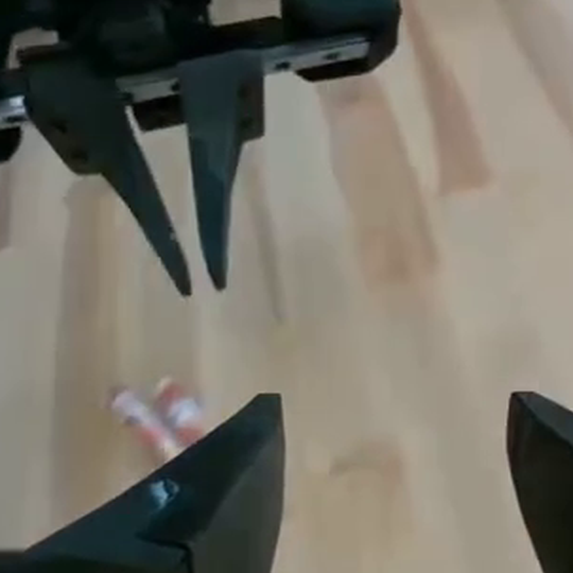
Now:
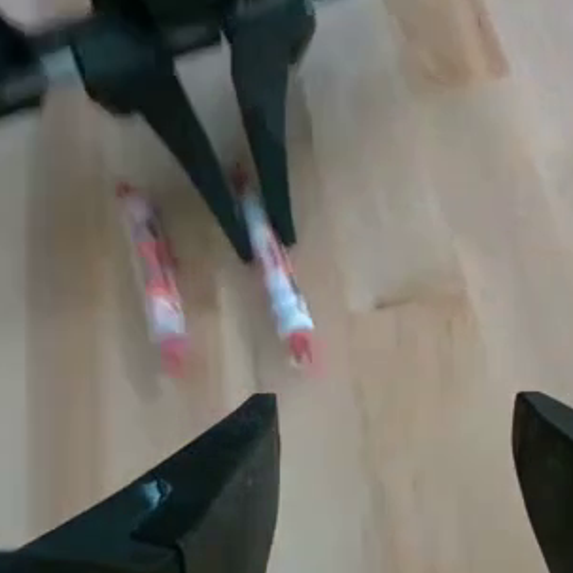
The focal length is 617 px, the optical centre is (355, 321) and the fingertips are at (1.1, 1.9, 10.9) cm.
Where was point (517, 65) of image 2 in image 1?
[449, 263]
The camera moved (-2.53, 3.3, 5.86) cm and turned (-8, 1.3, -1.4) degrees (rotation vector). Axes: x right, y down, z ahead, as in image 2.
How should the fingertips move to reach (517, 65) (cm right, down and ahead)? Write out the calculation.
In image 1: (449, 263)
Lens distortion: small
Corrected for the turn = (449, 263) rotated by (8, -1.3, 1.4) degrees = (439, 177)
Parallax in y = 177 − 65 = 112 px
Pixels from centre = 177 − 321 = -144 px
Depth = (focal length × move down − pixels from centre × move ahead) / parallax = (617 × 3.3 − (-144) × 5.86) / 112 = (2036.1 − (-843.84)) / 112 = 2879.94 / 112 = 25.7 cm
Right of the camera = (x − centre x) × depth / focal length = (517 − 355) × 25.7 / 617 = 6.7 cm
Down from the camera = (y − centre y) × depth / focal length = (65 − 321) × 25.7 / 617 = -10.7 cm
From the fingertips = (right, down, depth) − fingertips = (6.7, -10.7, 25.7) − (1.1, 1.9, 10.9) = (5.6, -12.6, 14.8) cm
Between the fingers? no
